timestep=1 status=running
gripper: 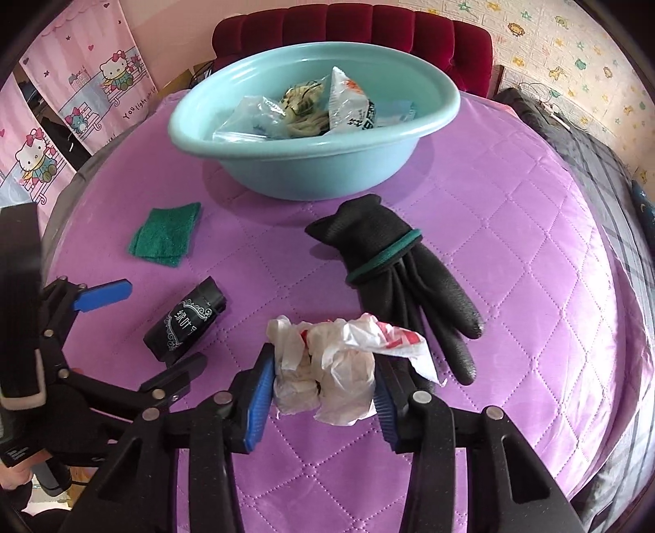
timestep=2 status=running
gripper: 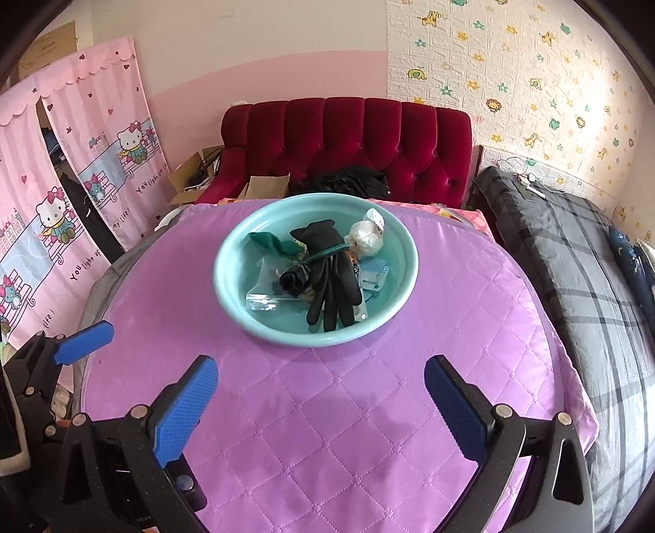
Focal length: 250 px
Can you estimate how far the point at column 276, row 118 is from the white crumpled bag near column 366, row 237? Around 40.4 in
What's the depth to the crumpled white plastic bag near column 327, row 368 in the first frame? Around 3.7 in
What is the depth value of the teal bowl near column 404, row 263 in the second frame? Around 12.4 in
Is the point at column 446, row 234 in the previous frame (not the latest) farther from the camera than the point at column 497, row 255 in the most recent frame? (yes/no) No
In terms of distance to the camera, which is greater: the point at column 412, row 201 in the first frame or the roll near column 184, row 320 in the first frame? The point at column 412, row 201 in the first frame
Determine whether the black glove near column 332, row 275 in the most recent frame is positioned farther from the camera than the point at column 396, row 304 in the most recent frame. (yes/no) Yes
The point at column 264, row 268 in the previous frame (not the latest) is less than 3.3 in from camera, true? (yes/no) No
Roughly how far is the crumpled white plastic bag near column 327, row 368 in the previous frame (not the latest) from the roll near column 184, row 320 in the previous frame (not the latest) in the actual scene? Around 5.0 in
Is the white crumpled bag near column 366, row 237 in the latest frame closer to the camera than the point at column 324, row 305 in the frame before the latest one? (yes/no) No
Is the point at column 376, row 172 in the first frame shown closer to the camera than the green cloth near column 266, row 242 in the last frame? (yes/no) Yes
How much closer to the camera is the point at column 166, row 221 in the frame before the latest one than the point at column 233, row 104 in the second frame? 32.7 in
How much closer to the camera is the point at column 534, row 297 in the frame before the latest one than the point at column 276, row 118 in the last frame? 33.1 in
